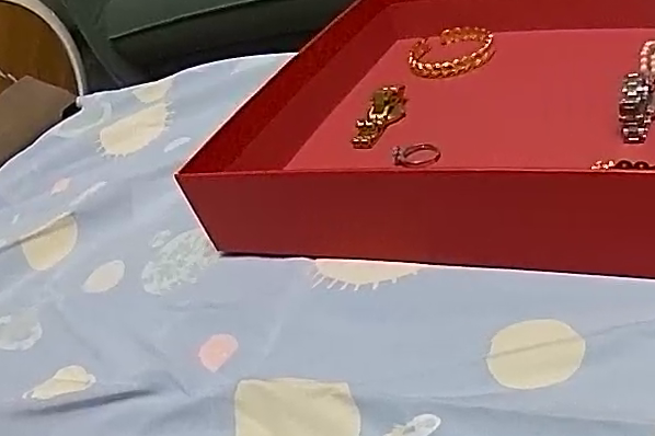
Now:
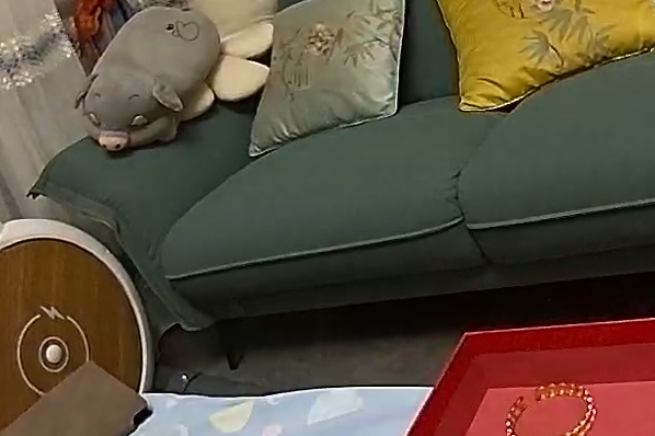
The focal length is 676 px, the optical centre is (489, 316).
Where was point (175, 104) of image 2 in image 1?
out of view
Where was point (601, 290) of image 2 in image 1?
hidden
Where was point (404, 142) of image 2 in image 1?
out of view
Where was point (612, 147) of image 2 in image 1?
out of view
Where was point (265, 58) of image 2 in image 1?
out of view
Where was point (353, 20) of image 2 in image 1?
out of view
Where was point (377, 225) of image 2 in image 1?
out of view
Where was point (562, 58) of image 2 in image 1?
out of view
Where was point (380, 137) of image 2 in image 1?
out of view
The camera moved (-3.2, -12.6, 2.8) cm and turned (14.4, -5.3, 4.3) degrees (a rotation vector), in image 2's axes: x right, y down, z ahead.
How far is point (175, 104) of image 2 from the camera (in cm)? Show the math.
In image 1: out of view, so can't triangulate
Estimated depth ≈ 124.5 cm
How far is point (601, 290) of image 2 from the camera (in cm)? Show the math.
In image 1: hidden, so can't triangulate
Estimated depth ≈ 126.7 cm
